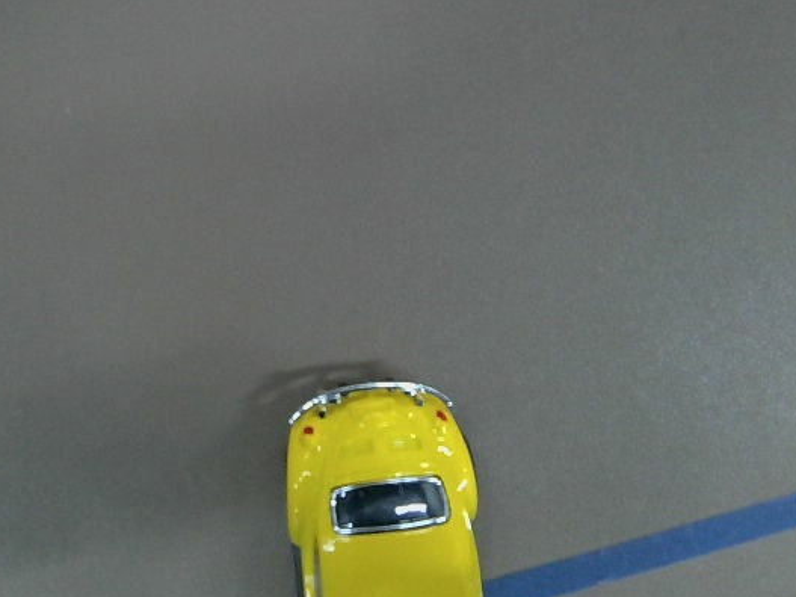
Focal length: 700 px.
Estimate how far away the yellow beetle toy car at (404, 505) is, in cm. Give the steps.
Actual size ≈ 4.4 cm
Edge pixels: (287, 512), (476, 501)
Size in the image = √((476 - 287)² + (512 - 501)²) = 189 px
Distance = focal length × actual size / size in the image = 700 × 4.4 / 189 = 16.3 cm
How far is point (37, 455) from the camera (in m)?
0.185
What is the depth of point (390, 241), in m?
0.186
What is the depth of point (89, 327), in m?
0.184
